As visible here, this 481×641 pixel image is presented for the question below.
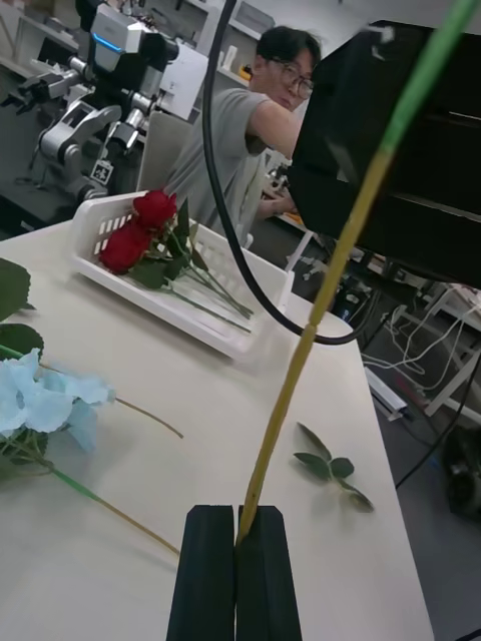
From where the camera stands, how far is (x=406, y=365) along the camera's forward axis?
3.154 m

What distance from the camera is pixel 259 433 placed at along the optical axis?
0.537 m

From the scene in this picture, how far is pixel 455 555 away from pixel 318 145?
6.962ft

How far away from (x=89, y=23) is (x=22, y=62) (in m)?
3.627

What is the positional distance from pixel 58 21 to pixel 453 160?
19.371 ft

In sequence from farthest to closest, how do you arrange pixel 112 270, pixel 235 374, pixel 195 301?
pixel 195 301 > pixel 112 270 > pixel 235 374

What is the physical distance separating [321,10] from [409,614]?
525.4 centimetres

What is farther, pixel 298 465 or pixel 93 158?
pixel 93 158

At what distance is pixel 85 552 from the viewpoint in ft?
1.036

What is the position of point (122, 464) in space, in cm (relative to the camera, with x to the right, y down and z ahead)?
(-11.8, 14.7, 39.9)

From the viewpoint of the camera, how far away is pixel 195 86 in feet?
8.994

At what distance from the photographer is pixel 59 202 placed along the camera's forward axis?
2.292 metres

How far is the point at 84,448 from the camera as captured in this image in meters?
0.394

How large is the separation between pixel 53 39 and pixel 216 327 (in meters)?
5.374

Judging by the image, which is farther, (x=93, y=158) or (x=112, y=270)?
(x=93, y=158)

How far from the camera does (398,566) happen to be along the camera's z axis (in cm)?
45.7

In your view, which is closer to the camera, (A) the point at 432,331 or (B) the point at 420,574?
(B) the point at 420,574

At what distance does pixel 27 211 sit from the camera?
2.041 m

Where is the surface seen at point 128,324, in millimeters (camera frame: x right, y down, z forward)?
(-170, 5, 610)

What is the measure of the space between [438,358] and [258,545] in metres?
3.773

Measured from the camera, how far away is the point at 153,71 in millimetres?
1941

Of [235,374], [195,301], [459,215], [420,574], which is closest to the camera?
[459,215]

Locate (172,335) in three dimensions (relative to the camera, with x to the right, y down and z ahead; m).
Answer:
(-0.106, 0.023, 0.640)
